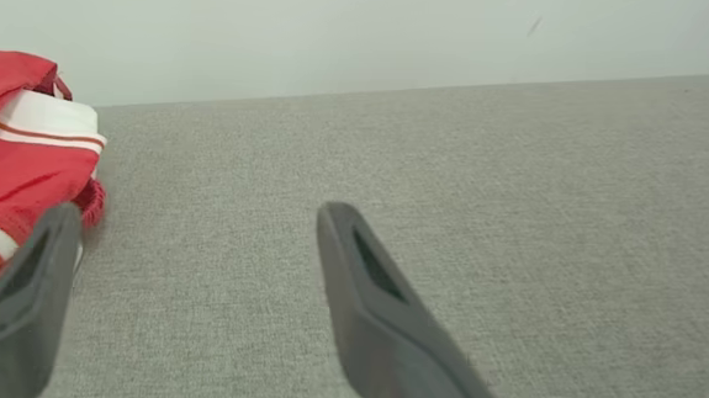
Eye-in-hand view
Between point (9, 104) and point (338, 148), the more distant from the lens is point (338, 148).
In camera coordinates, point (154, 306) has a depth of 235 millimetres.
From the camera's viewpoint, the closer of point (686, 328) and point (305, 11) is point (686, 328).
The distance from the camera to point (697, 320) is 254 millimetres.
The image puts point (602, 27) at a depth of 644 millimetres.
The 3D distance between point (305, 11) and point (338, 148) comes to 264 millimetres.
